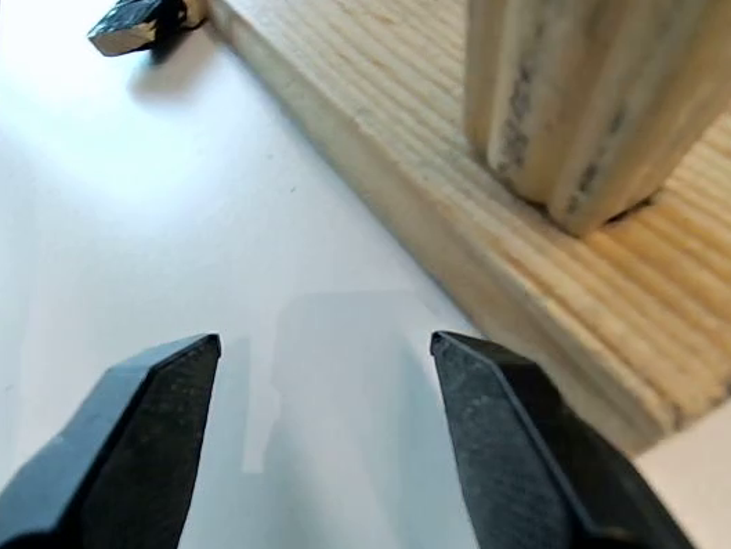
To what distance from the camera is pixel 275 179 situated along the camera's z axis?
6.29 inches

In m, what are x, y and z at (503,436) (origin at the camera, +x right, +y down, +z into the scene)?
(0.022, 0.025, 0.065)

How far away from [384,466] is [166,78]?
0.203m

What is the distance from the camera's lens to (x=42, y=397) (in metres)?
0.127

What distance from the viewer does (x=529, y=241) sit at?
3.67 inches

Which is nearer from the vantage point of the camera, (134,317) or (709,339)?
(709,339)

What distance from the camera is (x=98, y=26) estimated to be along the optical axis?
0.204m

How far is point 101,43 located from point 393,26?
5.72 inches

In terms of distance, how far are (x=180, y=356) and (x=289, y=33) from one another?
0.127 metres

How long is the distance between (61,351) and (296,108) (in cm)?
12.0

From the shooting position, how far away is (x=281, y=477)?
103 millimetres

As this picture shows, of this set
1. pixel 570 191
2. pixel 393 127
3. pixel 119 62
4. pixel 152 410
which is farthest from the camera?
pixel 119 62

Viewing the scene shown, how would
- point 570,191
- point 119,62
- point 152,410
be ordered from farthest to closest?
point 119,62, point 570,191, point 152,410

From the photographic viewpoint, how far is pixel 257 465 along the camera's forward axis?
4.16 inches

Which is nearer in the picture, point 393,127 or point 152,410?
point 152,410

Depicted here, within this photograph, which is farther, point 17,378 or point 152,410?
point 17,378

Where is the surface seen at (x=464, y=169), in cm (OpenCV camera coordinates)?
(2.4, -2.6, 10.8)

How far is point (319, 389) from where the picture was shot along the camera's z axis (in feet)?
0.376

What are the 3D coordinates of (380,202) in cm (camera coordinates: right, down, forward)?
(0.5, -2.2, 13.5)

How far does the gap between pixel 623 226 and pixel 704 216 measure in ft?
0.049

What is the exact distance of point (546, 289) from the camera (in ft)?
0.284

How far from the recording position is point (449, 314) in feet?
0.393

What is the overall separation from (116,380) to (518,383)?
6.6cm
